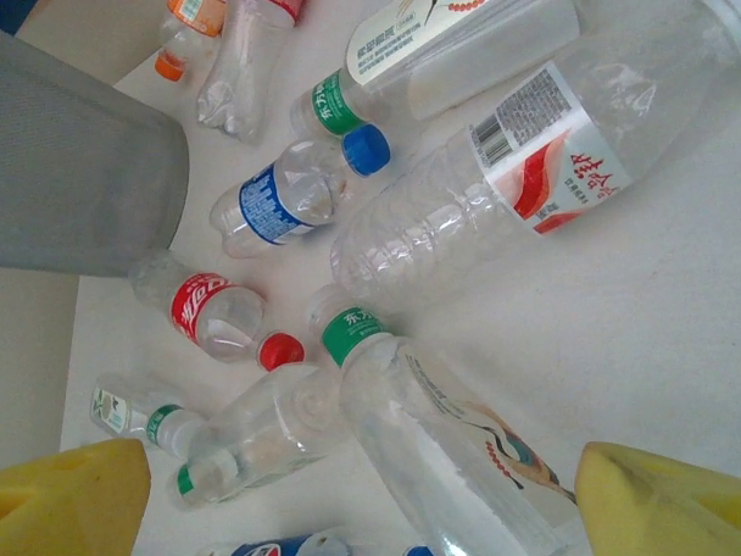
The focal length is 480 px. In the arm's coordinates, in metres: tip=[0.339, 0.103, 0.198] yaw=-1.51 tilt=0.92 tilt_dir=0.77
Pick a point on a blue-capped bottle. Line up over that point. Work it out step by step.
Blue-capped bottle: pixel (294, 195)
Going straight down, the gripper lands at: (609, 416)
Gap right in the image: about -0.177 m
Gap up in the image: about 0.143 m
Image right, in the arm's axes = (cos(yaw), sin(yaw)) = (cos(-1.51), sin(-1.51)) = (0.061, -0.998)
Image up, in the arm's axes = (-sin(yaw), cos(yaw)) = (0.998, 0.061)
Move = gap right * image right + gap up * image up = -0.177 * (0.061, -0.998) + 0.143 * (0.998, 0.061) = (0.132, 0.185) m
Target = tip + move = (0.339, 0.103) + (0.132, 0.185) = (0.471, 0.288) m
Distance to move = sqrt(0.132^2 + 0.185^2) = 0.227 m
Lined up already (within 0.02 m)? 0.227 >= 0.02, so no
